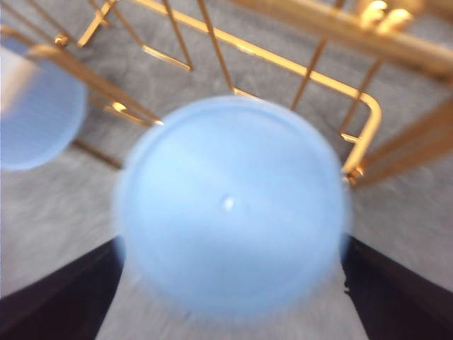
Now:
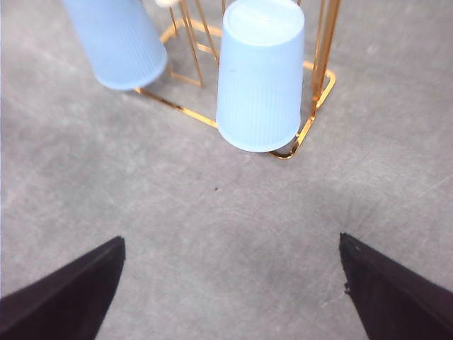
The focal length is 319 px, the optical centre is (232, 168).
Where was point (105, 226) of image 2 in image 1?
out of view
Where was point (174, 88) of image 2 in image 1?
[112, 128]
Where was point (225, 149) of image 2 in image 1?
hidden
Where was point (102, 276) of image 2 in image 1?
on the gripper
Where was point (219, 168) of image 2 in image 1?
hidden
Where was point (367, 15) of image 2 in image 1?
out of view
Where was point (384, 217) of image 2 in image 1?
out of view
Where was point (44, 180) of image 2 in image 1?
out of view
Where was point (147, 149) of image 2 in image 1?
[80, 243]
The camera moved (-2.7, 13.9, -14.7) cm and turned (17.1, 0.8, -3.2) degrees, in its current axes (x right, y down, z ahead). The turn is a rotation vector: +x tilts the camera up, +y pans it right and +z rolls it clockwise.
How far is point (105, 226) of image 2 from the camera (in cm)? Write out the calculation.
Match in image 1: out of view, so can't triangulate
Depth by eye ≈ 32.3 cm
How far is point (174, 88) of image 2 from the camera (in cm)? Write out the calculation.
Match in image 1: (112, 128)
Lens distortion: small
With the camera's turn undone = (112, 128) rotated by (-17.1, -0.8, 3.2) degrees = (106, 217)
Disparity in y = 217 − 88 = 129 px
Pixels from centre = 217 − 168 = 49 px
Depth = (focal length × move down − pixels from centre × move ahead) / disparity = (319 × 13.9 − 49 × (-14.7)) / 129 = (4434.1 − (-720.3)) / 129 = 5154.4 / 129 = 40.0 cm
